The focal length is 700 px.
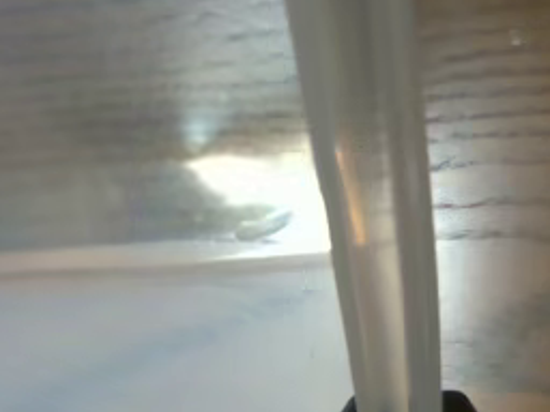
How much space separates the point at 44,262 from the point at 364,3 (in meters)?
0.11

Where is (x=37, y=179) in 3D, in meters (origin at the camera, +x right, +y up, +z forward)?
(-0.057, 0.007, 0.184)

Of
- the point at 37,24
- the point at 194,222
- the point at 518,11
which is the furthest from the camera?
the point at 194,222

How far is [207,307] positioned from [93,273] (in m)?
0.03

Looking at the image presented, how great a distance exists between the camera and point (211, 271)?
0.625 ft

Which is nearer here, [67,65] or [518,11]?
[518,11]

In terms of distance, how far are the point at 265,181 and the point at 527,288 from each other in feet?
0.24

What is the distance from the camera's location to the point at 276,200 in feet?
0.57

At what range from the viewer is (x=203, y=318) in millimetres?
200

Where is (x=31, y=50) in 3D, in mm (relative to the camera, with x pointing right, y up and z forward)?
(-53, 35, 165)

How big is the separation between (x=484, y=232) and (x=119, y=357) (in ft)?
0.37

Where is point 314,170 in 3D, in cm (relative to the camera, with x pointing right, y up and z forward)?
(1.0, 0.9, 16.8)

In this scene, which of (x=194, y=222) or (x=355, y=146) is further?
(x=194, y=222)

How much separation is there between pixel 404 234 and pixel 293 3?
63 millimetres

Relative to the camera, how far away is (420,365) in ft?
0.63

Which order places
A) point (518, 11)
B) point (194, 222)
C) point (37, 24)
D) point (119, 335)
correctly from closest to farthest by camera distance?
1. point (518, 11)
2. point (37, 24)
3. point (194, 222)
4. point (119, 335)

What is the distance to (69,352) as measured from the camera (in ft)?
0.71

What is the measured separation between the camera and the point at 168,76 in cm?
16.2

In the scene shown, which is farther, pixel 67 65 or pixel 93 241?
pixel 93 241

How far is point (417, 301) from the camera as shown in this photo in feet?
0.60

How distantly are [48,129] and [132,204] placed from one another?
0.03 meters

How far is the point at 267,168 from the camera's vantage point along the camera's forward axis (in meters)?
0.17

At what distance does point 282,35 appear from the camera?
151 mm
